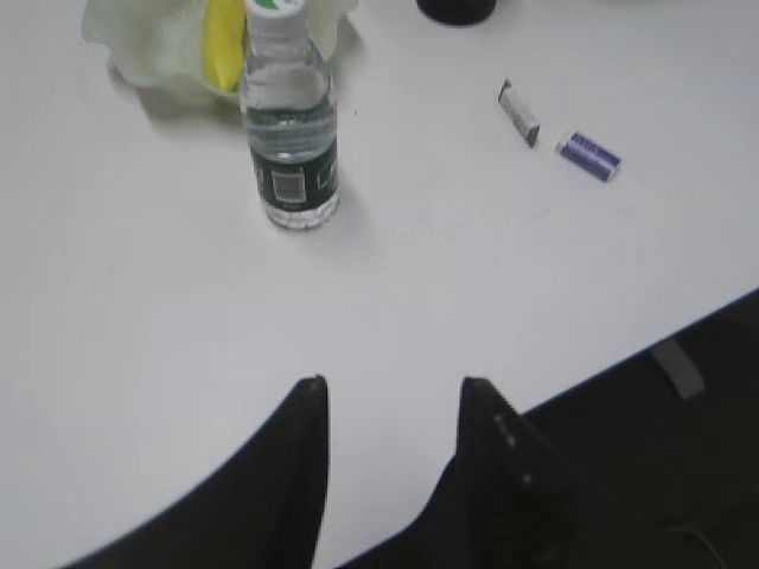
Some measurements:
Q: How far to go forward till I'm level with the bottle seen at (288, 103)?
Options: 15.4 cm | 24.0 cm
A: 24.0 cm
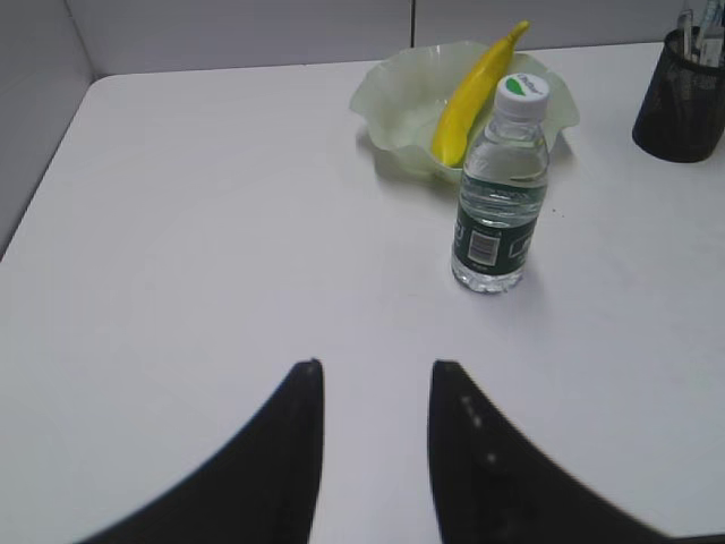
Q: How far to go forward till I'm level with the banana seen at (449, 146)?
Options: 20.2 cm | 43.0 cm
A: 43.0 cm
